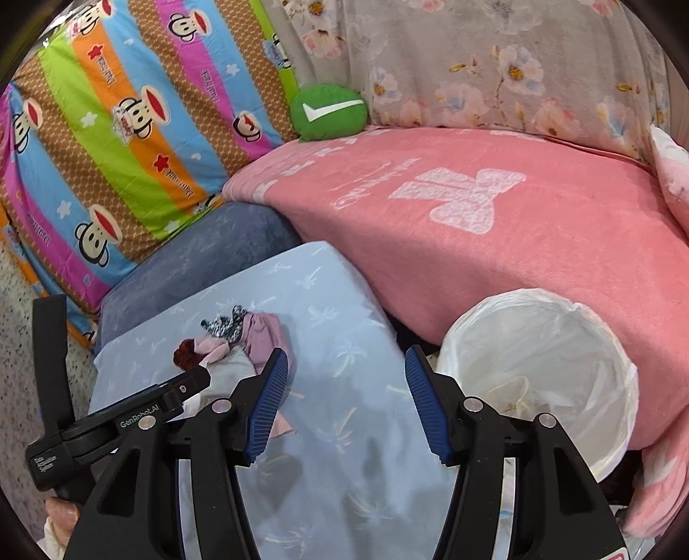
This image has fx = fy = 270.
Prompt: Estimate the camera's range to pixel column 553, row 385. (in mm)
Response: 306

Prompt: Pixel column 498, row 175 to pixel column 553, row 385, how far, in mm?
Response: 421

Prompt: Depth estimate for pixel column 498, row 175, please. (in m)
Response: 0.461

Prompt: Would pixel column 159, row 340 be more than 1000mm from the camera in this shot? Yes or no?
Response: No.

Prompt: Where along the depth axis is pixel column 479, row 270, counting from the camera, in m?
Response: 0.337

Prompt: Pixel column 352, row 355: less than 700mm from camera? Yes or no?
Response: Yes.

